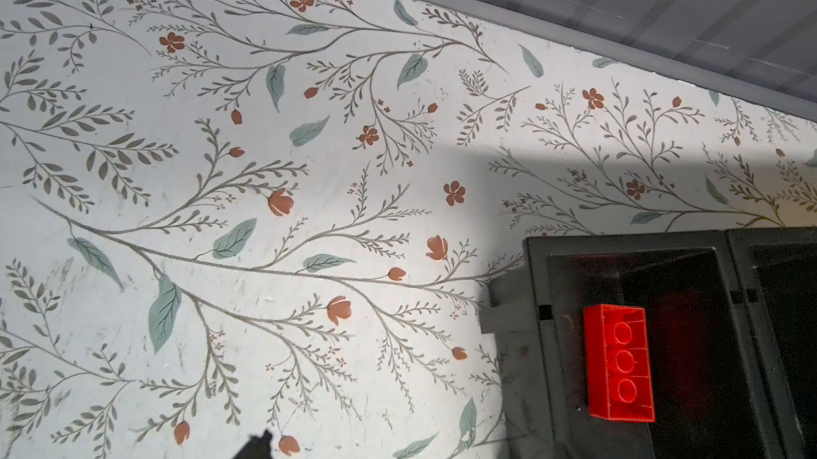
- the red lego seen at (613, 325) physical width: 38 millimeters
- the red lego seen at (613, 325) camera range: 255 millimeters
